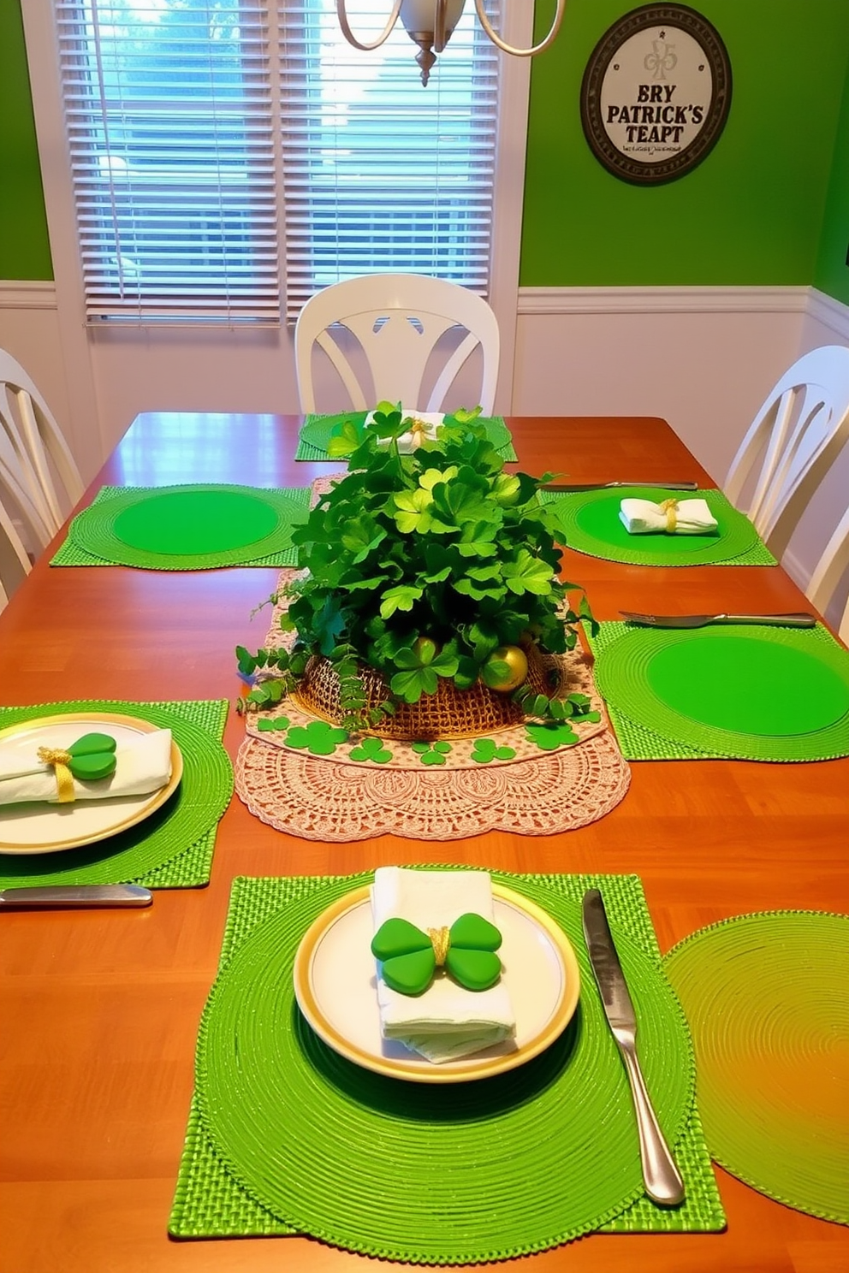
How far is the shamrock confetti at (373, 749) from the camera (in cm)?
107.4
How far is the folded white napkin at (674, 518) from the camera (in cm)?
160.2
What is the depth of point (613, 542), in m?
1.593
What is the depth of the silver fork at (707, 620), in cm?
134.5
